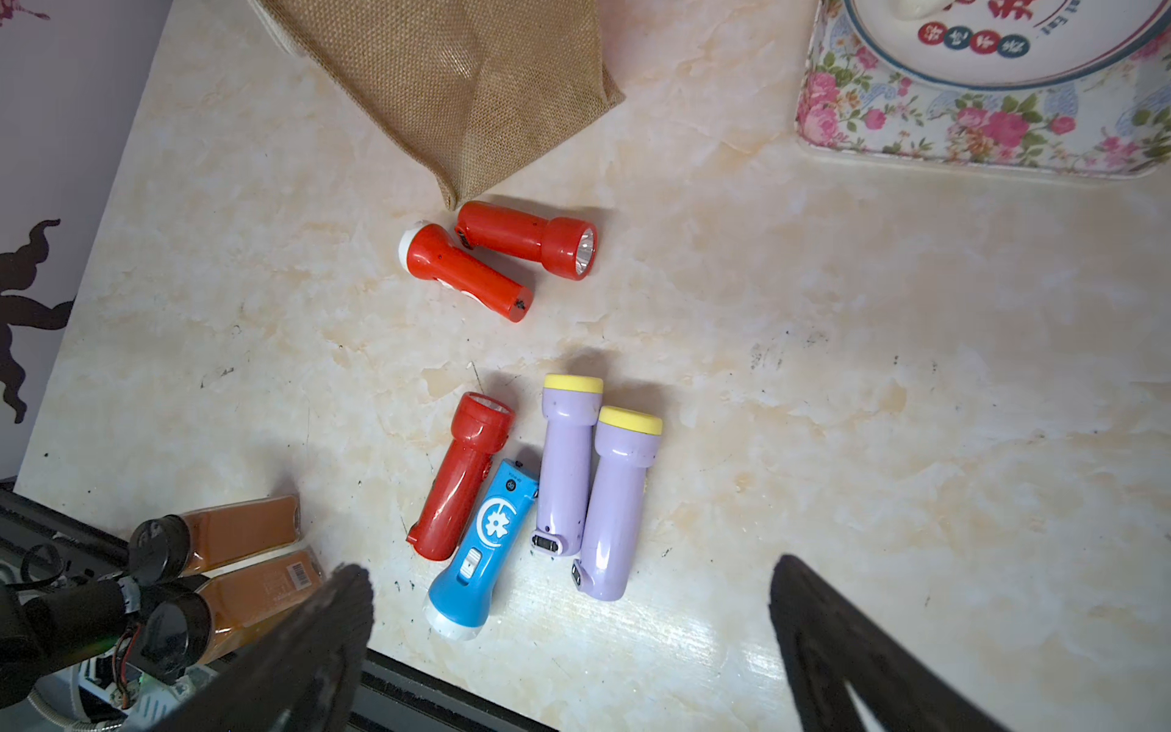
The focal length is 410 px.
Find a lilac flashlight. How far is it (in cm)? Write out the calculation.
Location: (571, 400)
Endpoints: (541, 463), (589, 467)
Size in pixels = sqrt((589 - 541)**2 + (467 - 463)**2) = 48 px
True size ~ 3.5 cm
Distance = focal length * true size / size in pixels = 410 * 3.5 / 48 = 29.9 cm
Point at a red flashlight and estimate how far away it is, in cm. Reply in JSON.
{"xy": [482, 423], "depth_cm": 31.0}
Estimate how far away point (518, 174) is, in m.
0.388
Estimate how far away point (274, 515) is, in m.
0.367
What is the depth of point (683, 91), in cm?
35.9
